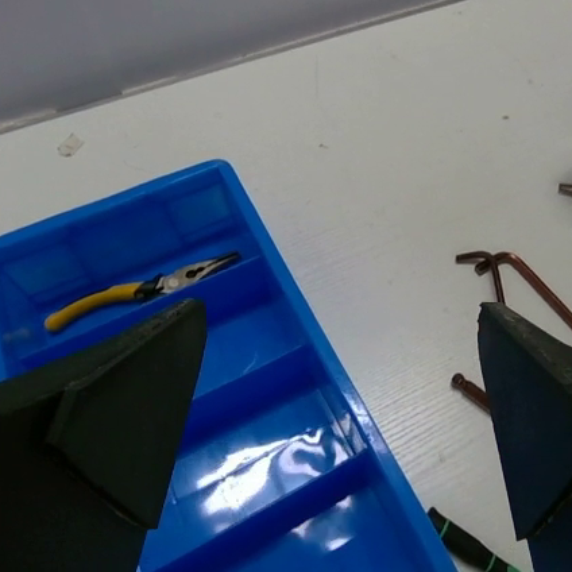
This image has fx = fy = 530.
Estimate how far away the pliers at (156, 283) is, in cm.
41.9
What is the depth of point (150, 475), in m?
0.11
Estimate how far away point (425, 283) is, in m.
0.47
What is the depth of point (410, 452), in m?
0.39
